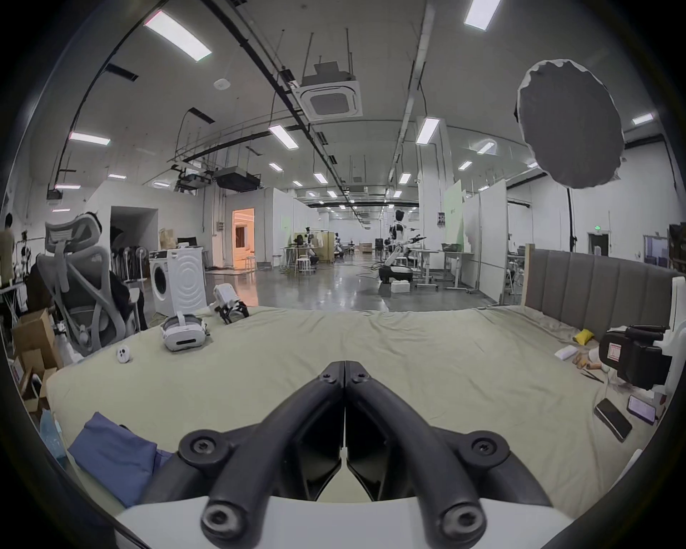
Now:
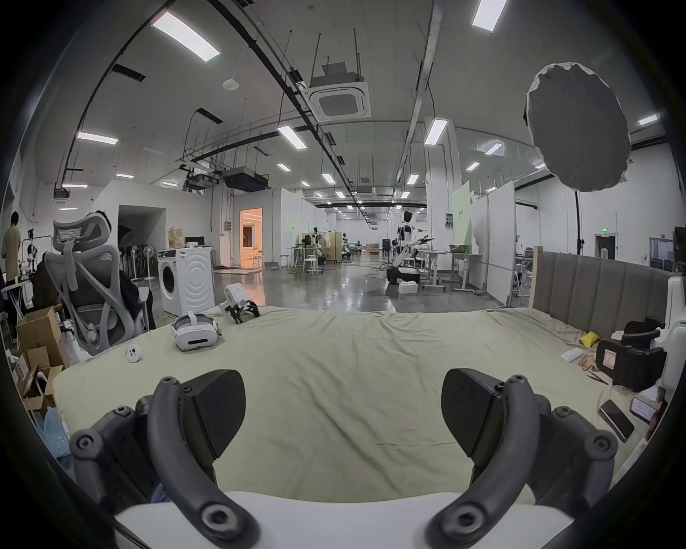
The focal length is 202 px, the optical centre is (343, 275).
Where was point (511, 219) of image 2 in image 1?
[503, 217]
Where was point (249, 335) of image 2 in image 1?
[238, 335]
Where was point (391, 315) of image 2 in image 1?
[380, 314]
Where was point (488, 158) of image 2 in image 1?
[480, 157]
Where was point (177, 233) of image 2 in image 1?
[168, 233]
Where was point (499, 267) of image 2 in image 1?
[491, 265]
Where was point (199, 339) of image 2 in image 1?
[188, 339]
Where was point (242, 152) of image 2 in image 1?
[234, 151]
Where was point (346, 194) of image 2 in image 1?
[338, 193]
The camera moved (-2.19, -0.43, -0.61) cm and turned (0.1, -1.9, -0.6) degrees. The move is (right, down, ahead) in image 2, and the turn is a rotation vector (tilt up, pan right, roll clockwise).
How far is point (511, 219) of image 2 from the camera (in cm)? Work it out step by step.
Same point in image 1: (503, 217)
Lens distortion: too large to triangulate
Estimated depth ≈ 203.4 cm
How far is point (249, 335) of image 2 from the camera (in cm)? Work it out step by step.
Same point in image 1: (238, 335)
Lens distortion: too large to triangulate
Estimated depth ≈ 72.3 cm
